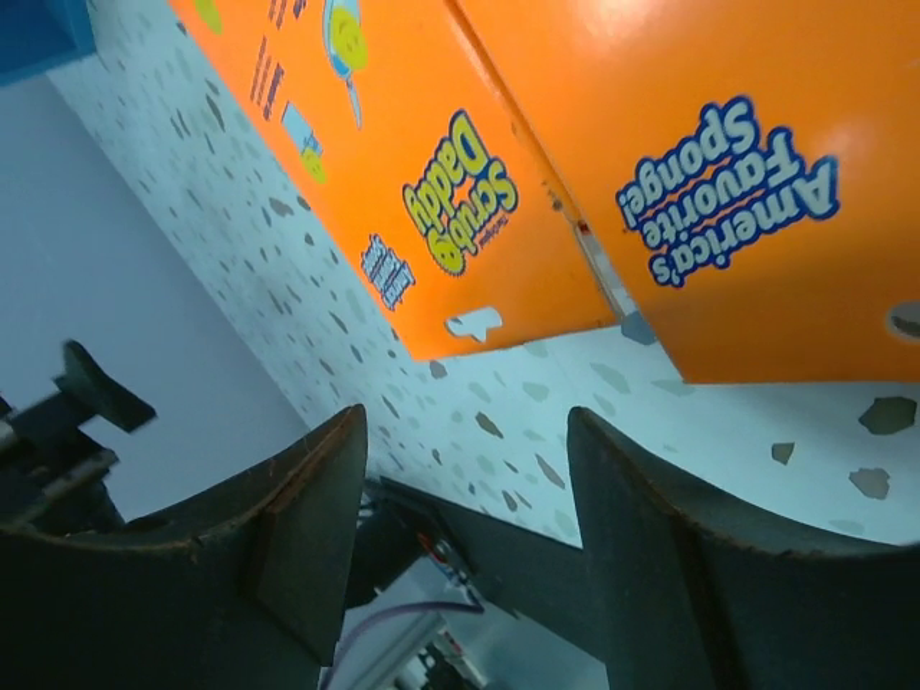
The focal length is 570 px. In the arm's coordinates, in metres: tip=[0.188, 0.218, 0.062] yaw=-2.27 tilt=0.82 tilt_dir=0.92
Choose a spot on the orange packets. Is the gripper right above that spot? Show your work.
Orange packets: pixel (748, 144)
Going straight down, the gripper lands at: (503, 392)
Gap right in the picture ≈ 0.037 m
Gap up in the picture ≈ 0.093 m
Picture right, in the arm's axes = (cos(yaw), sin(yaw)) = (cos(-2.27), sin(-2.27)) = (-0.644, -0.765)
Picture up, in the arm's axes = (-sin(yaw), cos(yaw)) = (0.765, -0.644)
Move = gap right · picture right + gap up · picture up = 0.037 · (-0.644, -0.765) + 0.093 · (0.765, -0.644) = (0.047, -0.088) m
Target = tip + move = (0.188, 0.218) + (0.047, -0.088) = (0.235, 0.130) m
Distance to move = √(0.047² + (-0.088)²) = 0.100 m
Lined up (within 0.02 m)? 0.100 ≥ 0.02, so no
